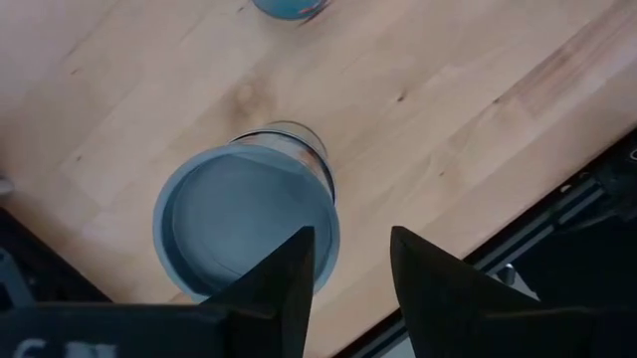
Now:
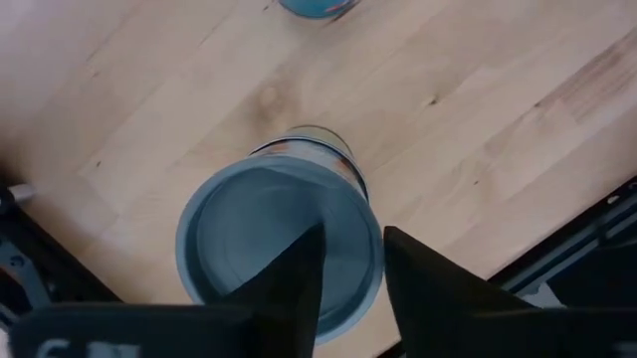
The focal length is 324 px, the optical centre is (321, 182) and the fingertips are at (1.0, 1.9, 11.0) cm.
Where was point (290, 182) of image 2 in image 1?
[257, 165]
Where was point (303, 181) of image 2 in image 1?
[267, 167]
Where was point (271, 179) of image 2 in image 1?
[240, 162]
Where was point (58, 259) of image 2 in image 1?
[38, 253]
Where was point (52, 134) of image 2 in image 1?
[31, 130]
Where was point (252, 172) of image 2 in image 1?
[221, 159]
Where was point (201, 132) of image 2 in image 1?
[180, 128]
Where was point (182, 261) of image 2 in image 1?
[161, 248]
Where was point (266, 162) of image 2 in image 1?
[234, 150]
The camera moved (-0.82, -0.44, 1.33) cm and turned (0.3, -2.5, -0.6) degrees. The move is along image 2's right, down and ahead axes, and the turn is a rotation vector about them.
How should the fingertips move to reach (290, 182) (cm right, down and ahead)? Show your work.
Match in image 1: (257, 165)
Lens distortion: small
Without the rotation = (257, 165) rotated by (-0.3, 2.5, 0.6) degrees = (272, 166)
Parallax in x = 272 - 290 = -18 px
Pixels from centre = 272 - 321 = -49 px
Depth = (focal length * move right - pixels from centre * move ahead) / parallax = (324 * (-0.82) - (-49) * 1.33) / (-18) = (-265.68 - (-65.17)) / (-18) = -200.51 / (-18) = 11.1 cm
Right of the camera = (x - centre x) * depth / focal length = (290 - 321) * 11.1 / 324 = -1.1 cm
Down from the camera = (y - centre y) * depth / focal length = (182 - 182) * 11.1 / 324 = 0.0 cm
From the fingertips = (right, down, depth) - fingertips = (-1.1, 0.0, 11.1) - (1.0, 1.9, 11.0) = (-2.1, -1.9, 0.1) cm
Between the fingers? maybe
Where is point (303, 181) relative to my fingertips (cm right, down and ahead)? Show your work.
Match in image 1: (267, 167)
Lens distortion: small
Without the rotation = (267, 167) rotated by (-0.3, 2.5, 0.6) degrees = (282, 168)
Parallax in x = 282 - 303 = -21 px
Pixels from centre = 282 - 321 = -39 px
Depth = (focal length * move right - pixels from centre * move ahead) / parallax = (324 * (-0.82) - (-39) * 1.33) / (-21) = (-265.68 - (-51.87)) / (-21) = -213.81 / (-21) = 10.2 cm
Right of the camera = (x - centre x) * depth / focal length = (303 - 321) * 10.2 / 324 = -0.6 cm
Down from the camera = (y - centre y) * depth / focal length = (181 - 182) * 10.2 / 324 = 0.0 cm
From the fingertips = (right, down, depth) - fingertips = (-0.6, 0.0, 10.2) - (1.0, 1.9, 11.0) = (-1.6, -1.9, -0.8) cm
Between the fingers? no
